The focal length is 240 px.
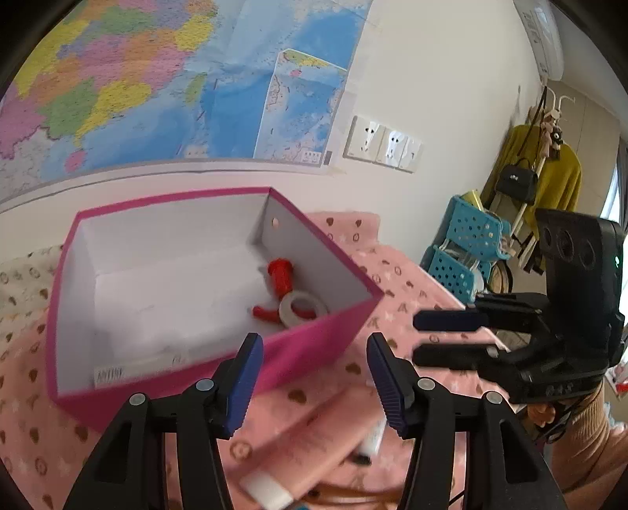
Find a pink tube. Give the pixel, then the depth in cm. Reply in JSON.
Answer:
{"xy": [314, 443], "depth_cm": 16.5}

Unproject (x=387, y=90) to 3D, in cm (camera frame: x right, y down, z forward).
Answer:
(14.3, -36.4, 35.6)

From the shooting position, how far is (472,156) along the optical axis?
67.4 cm

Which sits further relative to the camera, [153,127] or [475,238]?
[475,238]

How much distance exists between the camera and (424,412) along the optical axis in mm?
65

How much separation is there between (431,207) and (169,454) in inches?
33.92

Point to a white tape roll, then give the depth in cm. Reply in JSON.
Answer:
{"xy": [285, 314], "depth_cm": 27.7}

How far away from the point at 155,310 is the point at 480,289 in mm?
1057

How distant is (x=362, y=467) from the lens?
175 mm

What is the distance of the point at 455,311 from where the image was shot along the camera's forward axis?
6.02 inches

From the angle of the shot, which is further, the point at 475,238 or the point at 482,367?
the point at 475,238

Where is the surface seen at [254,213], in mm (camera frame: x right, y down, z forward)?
(-94, -97, 360)

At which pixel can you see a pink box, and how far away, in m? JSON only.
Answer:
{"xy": [306, 361], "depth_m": 0.221}

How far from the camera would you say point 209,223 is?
32.3 cm

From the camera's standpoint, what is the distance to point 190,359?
0.219m

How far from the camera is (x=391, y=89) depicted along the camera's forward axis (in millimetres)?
358

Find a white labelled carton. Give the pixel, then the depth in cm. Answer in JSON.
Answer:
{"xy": [118, 371], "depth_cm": 17.4}

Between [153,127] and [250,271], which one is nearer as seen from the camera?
[153,127]

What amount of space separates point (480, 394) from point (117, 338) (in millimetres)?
484

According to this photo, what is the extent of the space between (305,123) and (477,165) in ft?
2.649

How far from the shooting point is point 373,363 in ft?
0.344
